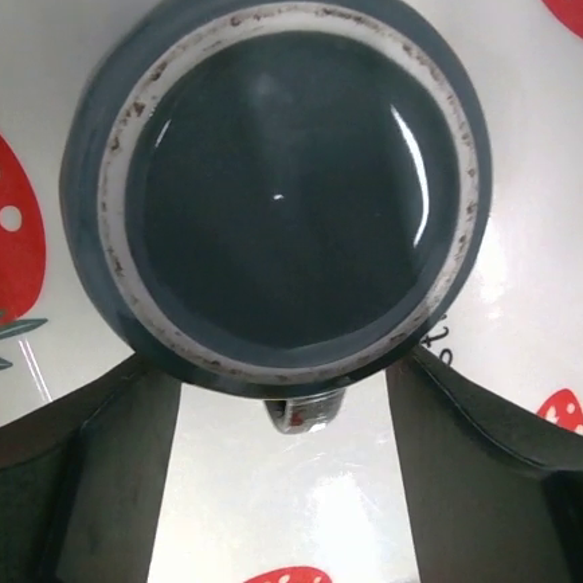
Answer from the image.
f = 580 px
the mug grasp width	3.1in
